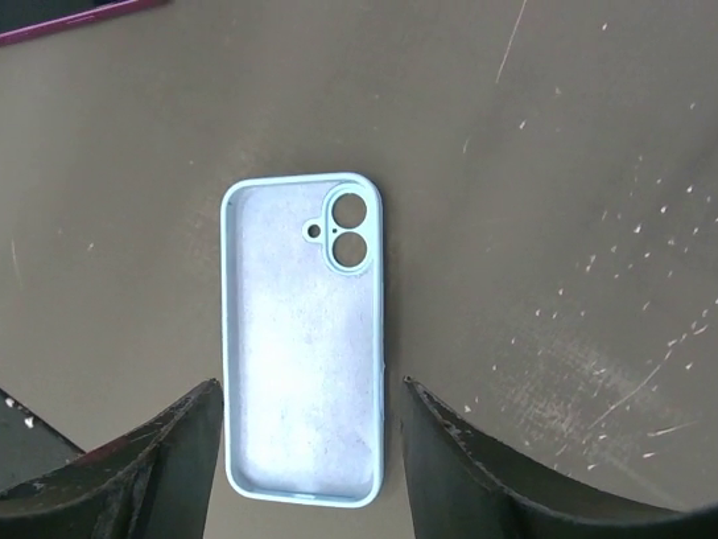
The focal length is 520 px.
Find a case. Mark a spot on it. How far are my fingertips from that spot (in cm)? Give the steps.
Where the fingertips would meet: pixel (310, 392), depth ≈ 14.9 cm
Case: pixel (302, 338), depth ≈ 24.7 cm
Ahead = object depth - fingertip depth = 24.7 - 14.9 = 9.8 cm
Right of the fingertips ≈ -0.6 cm
Down from the fingertips ≈ -1.2 cm
Total distance = √(ahead² + right² + down²) = √(9.8² + (-0.6)² + (-1.2)²) = 9.9 cm
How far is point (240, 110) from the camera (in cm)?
24.9
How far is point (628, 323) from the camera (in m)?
0.213
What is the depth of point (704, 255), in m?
0.205
